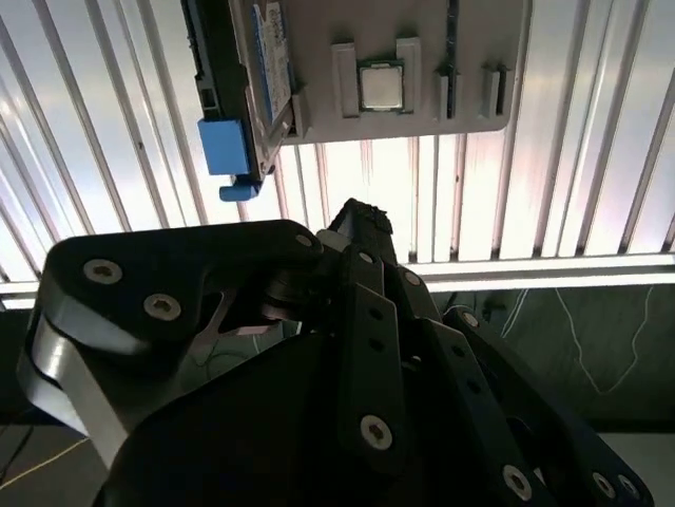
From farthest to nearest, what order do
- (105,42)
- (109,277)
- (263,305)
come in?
(105,42) → (263,305) → (109,277)

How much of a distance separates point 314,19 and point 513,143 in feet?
0.621

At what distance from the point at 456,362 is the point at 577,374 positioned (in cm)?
186.2

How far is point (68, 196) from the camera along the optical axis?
1.305ft

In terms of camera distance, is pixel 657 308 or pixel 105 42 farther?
pixel 657 308

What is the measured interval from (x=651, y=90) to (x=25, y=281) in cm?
62.2

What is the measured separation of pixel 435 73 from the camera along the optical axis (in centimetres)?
31.5

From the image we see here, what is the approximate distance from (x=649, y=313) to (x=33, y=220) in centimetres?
177.0

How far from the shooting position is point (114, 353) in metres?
0.068

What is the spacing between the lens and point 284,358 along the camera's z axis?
8.0cm

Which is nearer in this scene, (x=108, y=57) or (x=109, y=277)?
(x=109, y=277)

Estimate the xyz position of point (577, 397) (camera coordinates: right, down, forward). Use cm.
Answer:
(99.6, 60.1, 170.5)

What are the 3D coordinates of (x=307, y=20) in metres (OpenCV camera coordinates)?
(-0.020, -0.168, 0.302)

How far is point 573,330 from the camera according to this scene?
1521mm

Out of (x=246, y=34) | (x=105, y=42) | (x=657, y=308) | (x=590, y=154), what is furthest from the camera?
(x=657, y=308)

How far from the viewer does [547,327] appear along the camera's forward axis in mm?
1520

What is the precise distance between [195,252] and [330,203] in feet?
0.999

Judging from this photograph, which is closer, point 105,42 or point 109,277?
point 109,277

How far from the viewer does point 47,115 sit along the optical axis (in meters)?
0.357

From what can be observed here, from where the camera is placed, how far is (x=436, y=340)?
0.096 m

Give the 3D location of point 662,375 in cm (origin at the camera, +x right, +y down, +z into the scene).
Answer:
(126.8, 47.9, 160.1)

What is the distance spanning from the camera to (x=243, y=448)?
2.37 inches

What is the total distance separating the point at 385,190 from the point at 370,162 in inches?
1.18
